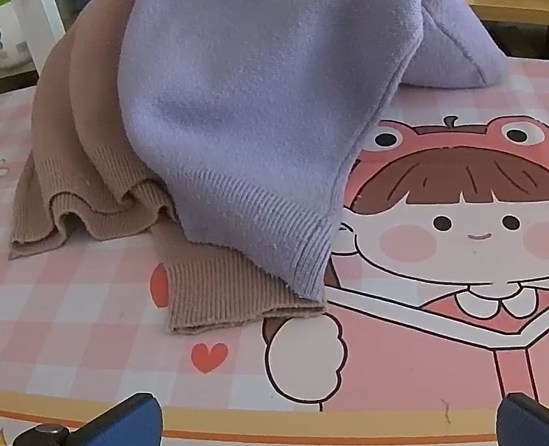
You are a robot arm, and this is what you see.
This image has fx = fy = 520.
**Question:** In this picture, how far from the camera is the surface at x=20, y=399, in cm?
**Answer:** 21.7 cm

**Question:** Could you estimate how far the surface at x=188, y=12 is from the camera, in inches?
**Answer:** 10.8 in

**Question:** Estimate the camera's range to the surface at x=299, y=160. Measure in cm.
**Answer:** 27.9 cm

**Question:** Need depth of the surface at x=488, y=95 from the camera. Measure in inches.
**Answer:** 13.7 in

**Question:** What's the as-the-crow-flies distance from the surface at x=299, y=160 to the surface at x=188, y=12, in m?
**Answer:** 0.106 m

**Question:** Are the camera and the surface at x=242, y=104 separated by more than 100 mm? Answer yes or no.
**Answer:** Yes

